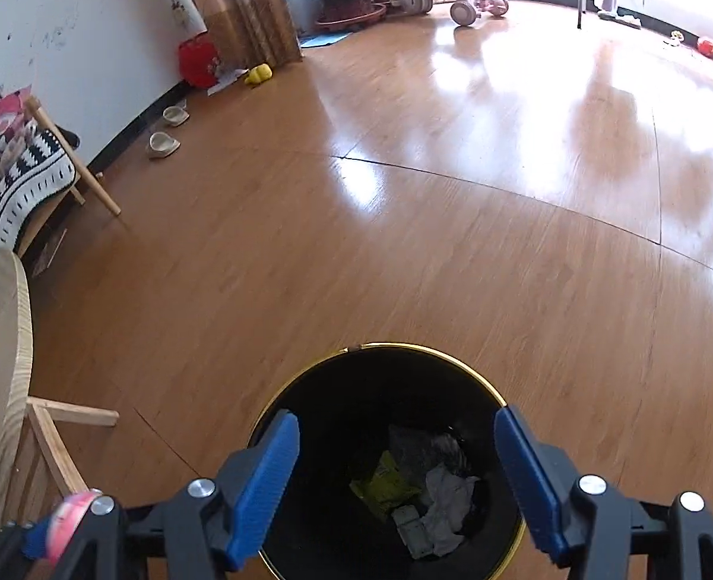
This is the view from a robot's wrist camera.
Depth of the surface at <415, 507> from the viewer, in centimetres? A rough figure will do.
42 centimetres.
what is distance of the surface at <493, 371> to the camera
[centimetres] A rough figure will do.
53 centimetres.
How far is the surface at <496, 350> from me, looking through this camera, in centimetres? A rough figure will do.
55 centimetres.
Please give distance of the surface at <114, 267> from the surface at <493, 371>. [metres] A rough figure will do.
1.14 metres.
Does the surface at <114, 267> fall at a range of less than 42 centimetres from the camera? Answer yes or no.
No.
